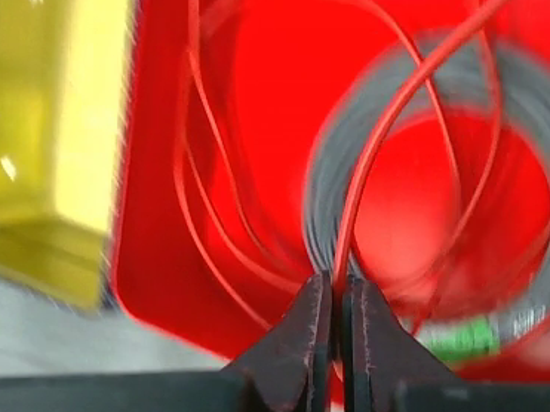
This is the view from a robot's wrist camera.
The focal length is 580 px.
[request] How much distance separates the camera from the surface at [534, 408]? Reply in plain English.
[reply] By my estimate, the surface at [534, 408] is 3 centimeters from the camera.
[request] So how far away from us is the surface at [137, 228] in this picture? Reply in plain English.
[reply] The surface at [137, 228] appears at a camera distance of 25 centimeters.
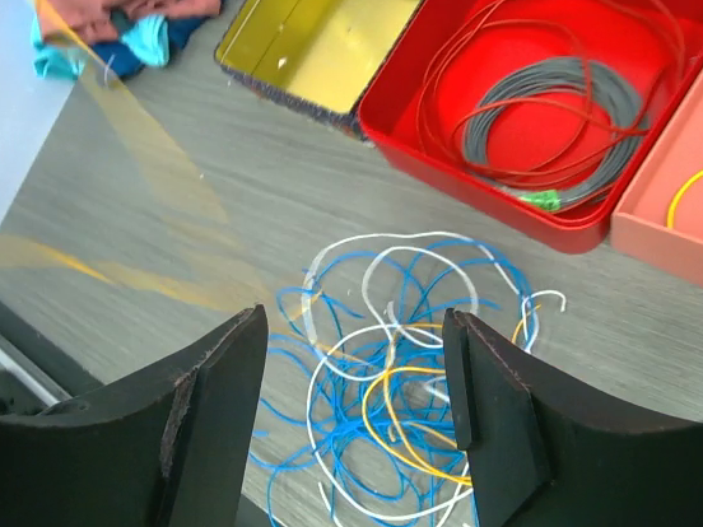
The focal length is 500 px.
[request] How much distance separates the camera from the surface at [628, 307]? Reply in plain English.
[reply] By my estimate, the surface at [628, 307] is 30 centimeters from the camera.
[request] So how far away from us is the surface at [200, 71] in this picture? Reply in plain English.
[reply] The surface at [200, 71] appears at a camera distance of 53 centimeters.
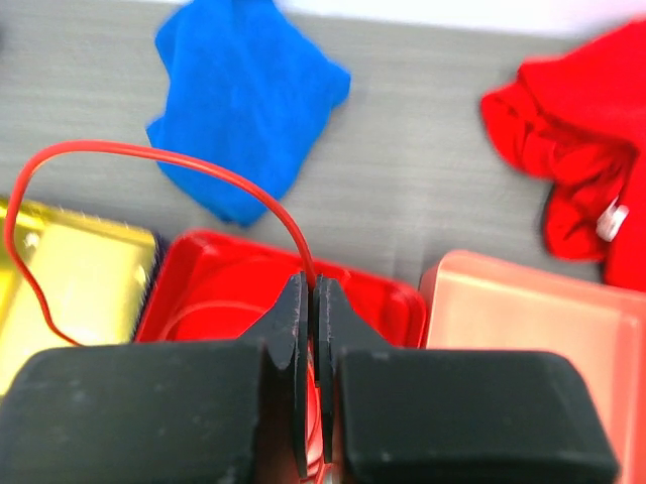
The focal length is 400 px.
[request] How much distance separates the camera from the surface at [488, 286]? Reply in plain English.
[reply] By my estimate, the surface at [488, 286] is 32 centimeters from the camera.
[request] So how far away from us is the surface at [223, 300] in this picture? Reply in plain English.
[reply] The surface at [223, 300] appears at a camera distance of 32 centimeters.
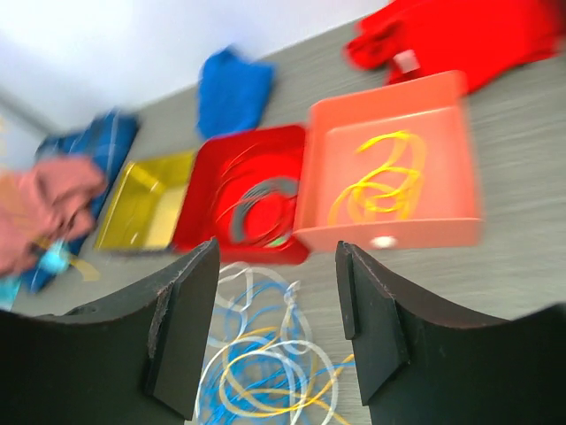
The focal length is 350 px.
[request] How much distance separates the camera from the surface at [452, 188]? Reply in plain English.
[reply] By my estimate, the surface at [452, 188] is 40 centimeters from the camera.
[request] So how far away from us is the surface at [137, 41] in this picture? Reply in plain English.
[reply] The surface at [137, 41] appears at a camera distance of 65 centimeters.
